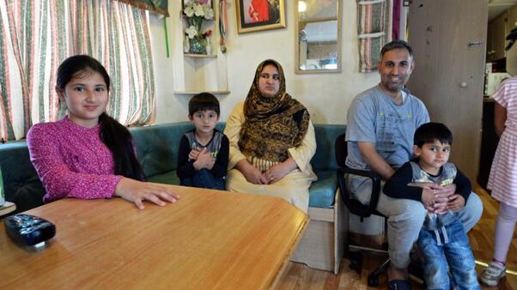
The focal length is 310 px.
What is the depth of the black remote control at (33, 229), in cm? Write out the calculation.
Edge pixels: (3, 223), (55, 234)
Real size across the view ≈ 9.0 cm
Size in pixels = √((55 − 3)² + (234 − 223)²) = 53 px
Distance = focal length × real size ÷ size in pixels = 310 × 9.0 ÷ 53 = 52.6 cm
